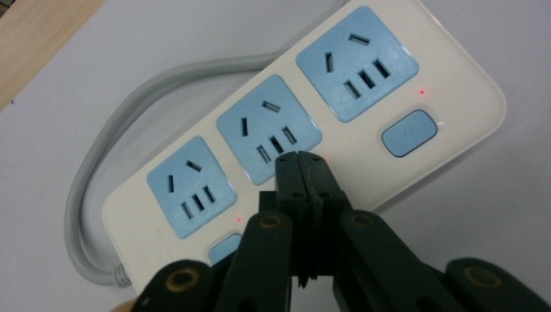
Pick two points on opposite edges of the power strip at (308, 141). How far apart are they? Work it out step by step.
Physical size ~ 16.4 cm
Opposite edges: (124, 265), (456, 43)
Apparent size = sqrt((456 - 124)**2 + (265 - 43)**2) = 399 px
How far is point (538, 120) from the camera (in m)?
0.117
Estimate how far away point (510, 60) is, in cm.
12.1
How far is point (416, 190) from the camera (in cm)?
12.6
